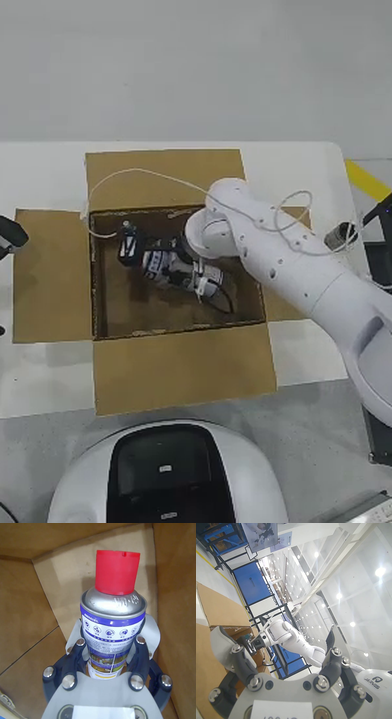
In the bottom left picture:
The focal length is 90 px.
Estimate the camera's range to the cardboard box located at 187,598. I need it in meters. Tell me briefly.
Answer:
0.08 m.
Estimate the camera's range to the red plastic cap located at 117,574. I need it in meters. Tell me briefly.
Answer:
0.06 m.
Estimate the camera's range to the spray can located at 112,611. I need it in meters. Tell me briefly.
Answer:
0.07 m.
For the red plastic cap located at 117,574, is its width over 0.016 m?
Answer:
Yes
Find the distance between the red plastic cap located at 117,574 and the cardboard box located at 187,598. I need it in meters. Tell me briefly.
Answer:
About 0.08 m, straight-line.
